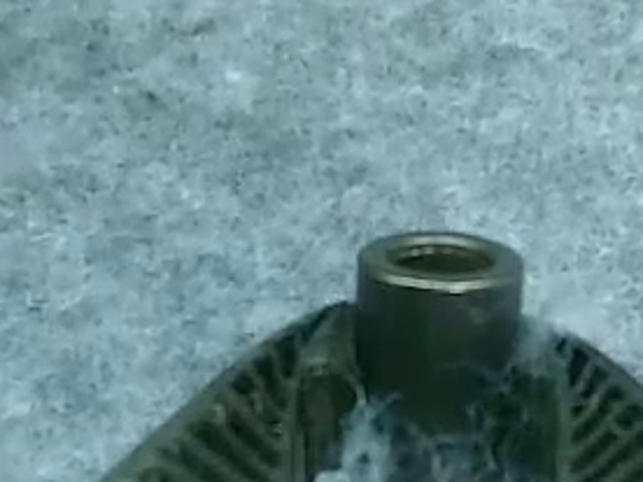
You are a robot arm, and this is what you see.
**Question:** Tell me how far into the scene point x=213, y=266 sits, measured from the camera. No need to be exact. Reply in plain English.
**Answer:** The camera is 0.19 metres from point x=213, y=266.

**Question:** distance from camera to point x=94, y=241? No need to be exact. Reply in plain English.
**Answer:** 0.19 metres from the camera.

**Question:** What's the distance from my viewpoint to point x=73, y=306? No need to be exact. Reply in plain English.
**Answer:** Point x=73, y=306 sits about 0.19 metres away.

